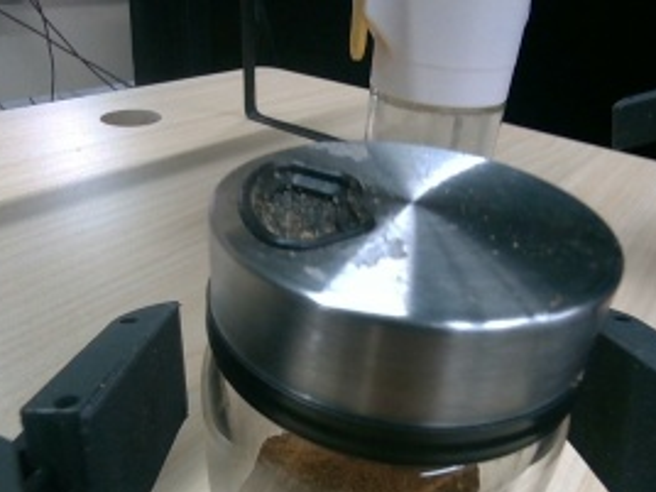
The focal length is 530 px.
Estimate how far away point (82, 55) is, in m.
1.566
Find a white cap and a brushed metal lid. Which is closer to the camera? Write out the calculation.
White cap: at (446, 50), depth ≈ 19.9 cm
Brushed metal lid: at (417, 272), depth ≈ 7.2 cm
Depths: 7.2 < 19.9
Answer: brushed metal lid
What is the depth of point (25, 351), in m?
0.214
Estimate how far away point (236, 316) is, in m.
0.063
